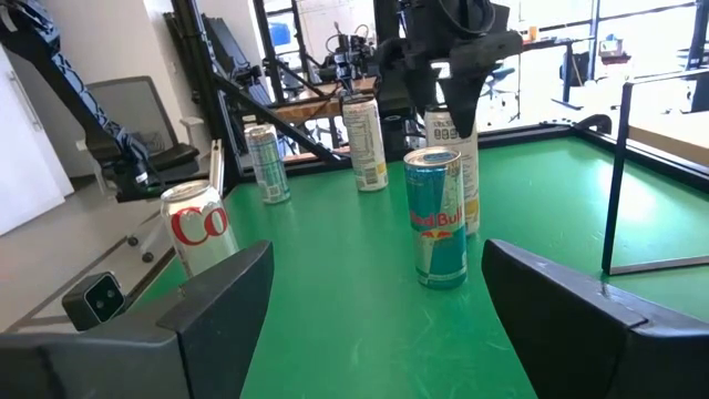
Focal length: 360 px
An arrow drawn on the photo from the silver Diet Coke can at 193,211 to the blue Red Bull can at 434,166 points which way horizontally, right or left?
right
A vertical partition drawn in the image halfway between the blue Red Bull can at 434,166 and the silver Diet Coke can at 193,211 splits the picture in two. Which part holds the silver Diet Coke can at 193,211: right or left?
left
